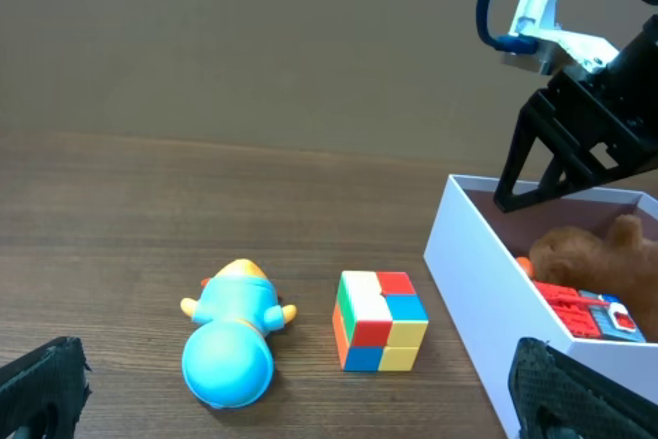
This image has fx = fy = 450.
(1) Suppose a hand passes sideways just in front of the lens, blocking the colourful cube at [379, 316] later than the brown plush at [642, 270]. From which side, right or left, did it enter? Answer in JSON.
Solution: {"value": "right"}
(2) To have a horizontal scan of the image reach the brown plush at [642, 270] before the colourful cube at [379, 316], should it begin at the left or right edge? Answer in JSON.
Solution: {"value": "right"}
